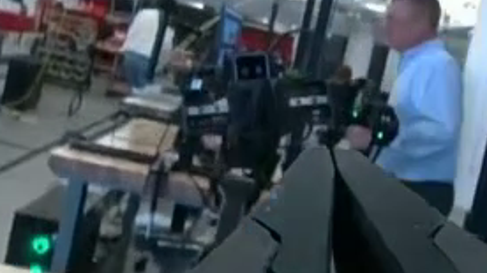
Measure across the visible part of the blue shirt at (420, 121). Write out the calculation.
Physical size ≈ 53.5 cm
Edges: (415, 179), (429, 41)
Size in the image = √((429 - 415)² + (179 - 41)²) = 139 px
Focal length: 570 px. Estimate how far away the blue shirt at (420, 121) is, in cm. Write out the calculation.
Depth = focal length · physical size / size in the image = 570 · 53.5 / 139 = 219.4 cm
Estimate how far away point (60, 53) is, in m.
5.338
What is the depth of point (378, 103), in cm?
73.8
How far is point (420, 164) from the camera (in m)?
2.142
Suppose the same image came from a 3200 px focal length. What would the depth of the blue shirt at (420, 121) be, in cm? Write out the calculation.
Depth = focal length · physical size / size in the image = 3200 · 53.5 / 139 = 1231.7 cm
